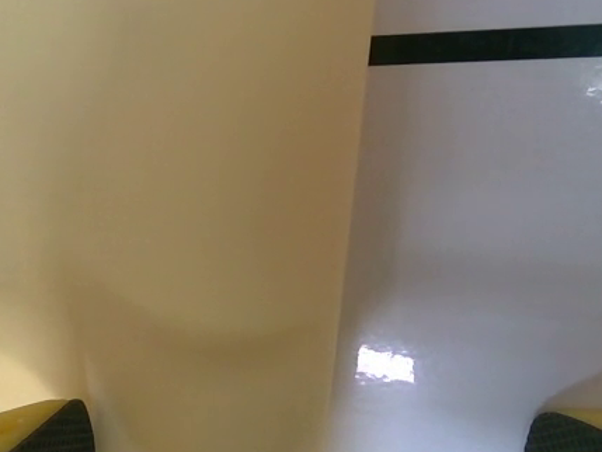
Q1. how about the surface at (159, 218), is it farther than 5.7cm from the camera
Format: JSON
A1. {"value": true}

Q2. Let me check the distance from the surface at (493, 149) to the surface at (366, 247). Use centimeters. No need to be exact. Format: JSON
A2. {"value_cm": 2}

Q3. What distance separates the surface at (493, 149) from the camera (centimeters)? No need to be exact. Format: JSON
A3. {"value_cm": 7}

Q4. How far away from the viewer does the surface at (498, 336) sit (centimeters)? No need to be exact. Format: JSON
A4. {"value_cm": 8}

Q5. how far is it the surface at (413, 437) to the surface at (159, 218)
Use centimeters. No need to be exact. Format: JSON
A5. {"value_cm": 5}

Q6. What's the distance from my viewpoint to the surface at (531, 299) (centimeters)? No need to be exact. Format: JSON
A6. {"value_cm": 7}

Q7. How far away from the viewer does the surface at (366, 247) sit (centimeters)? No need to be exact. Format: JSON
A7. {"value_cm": 8}

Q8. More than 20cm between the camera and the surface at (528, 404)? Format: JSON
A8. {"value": false}

